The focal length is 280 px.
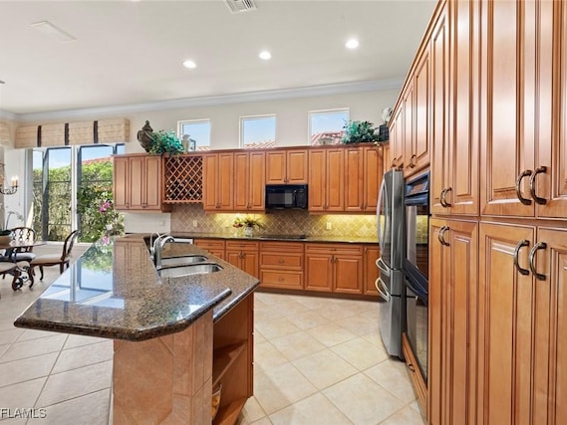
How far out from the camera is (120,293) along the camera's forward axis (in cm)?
114

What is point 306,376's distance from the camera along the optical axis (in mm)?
2162

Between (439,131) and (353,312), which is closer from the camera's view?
(439,131)

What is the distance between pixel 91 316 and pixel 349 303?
3430mm

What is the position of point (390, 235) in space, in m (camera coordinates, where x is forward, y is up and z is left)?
(2.37, -0.20, -0.94)

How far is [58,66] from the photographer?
4.08 metres

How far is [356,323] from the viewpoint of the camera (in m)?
3.11

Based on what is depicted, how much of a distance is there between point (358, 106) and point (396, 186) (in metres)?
2.63

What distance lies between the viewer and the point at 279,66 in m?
3.87

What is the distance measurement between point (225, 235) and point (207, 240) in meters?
0.40

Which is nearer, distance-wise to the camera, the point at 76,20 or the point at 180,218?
the point at 76,20

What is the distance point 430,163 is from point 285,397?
1812 millimetres

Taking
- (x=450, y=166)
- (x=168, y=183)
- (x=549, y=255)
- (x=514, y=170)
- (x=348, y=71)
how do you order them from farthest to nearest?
(x=168, y=183)
(x=348, y=71)
(x=450, y=166)
(x=514, y=170)
(x=549, y=255)

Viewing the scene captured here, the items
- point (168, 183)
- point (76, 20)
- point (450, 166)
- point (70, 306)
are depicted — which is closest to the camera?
point (70, 306)

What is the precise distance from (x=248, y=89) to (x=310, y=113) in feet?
3.63

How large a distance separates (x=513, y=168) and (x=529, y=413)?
2.24ft

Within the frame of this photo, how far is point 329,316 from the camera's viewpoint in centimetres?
336

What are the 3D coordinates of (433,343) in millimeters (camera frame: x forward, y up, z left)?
(1431, -698, -801)

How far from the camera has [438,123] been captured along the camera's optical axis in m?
1.41

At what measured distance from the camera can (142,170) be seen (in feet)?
16.6

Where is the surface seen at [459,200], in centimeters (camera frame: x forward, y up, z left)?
(115, 5, -76)

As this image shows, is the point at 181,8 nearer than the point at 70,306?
No

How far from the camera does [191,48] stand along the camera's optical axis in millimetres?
3519
